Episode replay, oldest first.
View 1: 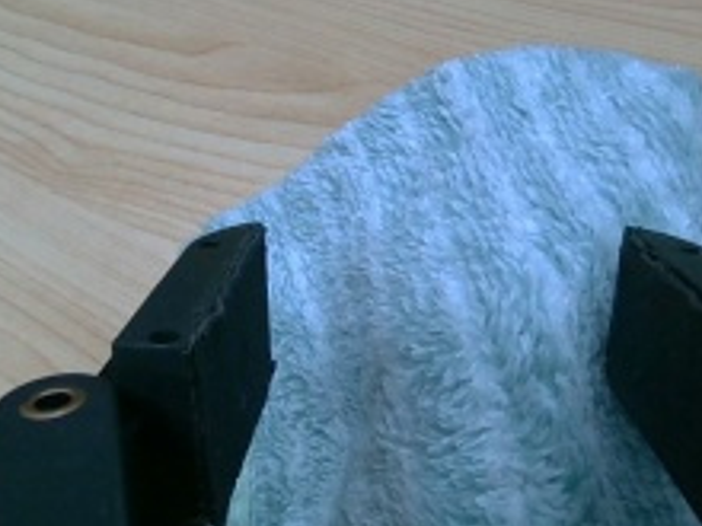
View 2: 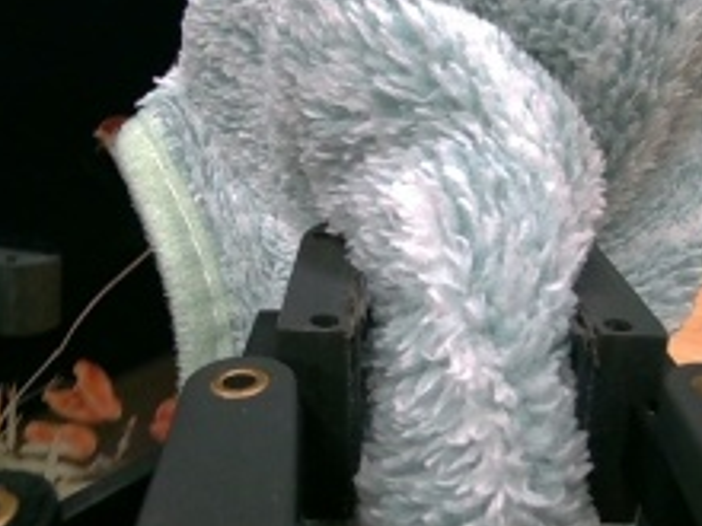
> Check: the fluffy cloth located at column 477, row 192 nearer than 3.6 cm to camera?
No.
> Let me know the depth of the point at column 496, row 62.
Roughly 8.1 cm.
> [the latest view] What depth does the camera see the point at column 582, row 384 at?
Roughly 7.8 cm.
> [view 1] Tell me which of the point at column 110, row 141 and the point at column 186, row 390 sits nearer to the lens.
The point at column 186, row 390.
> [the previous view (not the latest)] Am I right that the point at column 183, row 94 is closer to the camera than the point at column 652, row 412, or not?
No.
